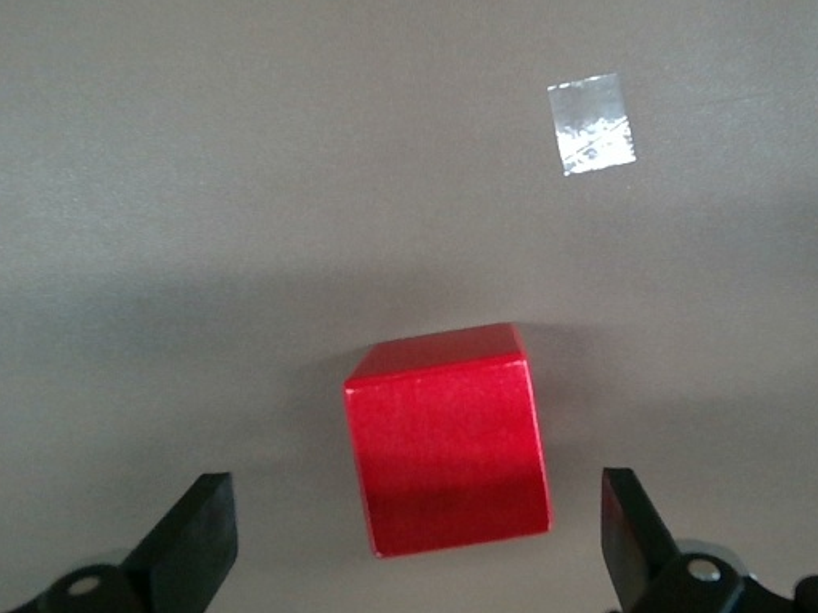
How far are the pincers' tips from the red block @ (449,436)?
0.015 m
